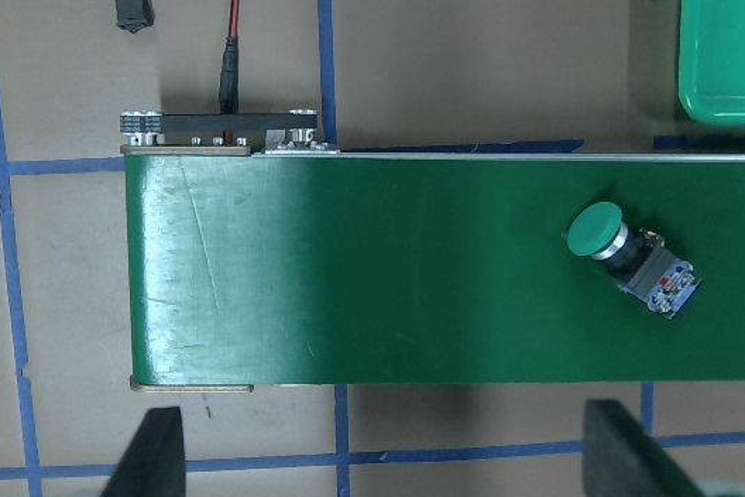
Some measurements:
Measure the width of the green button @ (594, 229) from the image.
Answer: ~2.6 centimetres
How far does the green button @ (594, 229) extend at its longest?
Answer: ~3.9 centimetres
